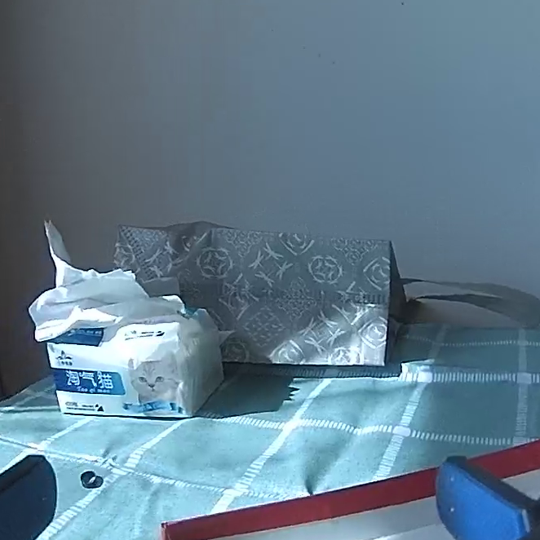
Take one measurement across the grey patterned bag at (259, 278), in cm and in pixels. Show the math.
Real size ~ 12.6 cm
Opposite edges: (251, 362), (264, 231)
Size in pixels = sqrt((264 - 251)**2 + (362 - 231)**2) = 132 px
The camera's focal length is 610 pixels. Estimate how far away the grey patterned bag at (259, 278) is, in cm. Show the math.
Distance from the camera = focal length * real size / size in pixels = 610 * 12.6 / 132 = 58.2 cm
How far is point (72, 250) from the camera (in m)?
1.06
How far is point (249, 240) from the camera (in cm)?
58.8
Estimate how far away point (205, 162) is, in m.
0.92
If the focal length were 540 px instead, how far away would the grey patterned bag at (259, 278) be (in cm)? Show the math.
Distance from the camera = focal length * real size / size in pixels = 540 * 12.6 / 132 = 51.5 cm
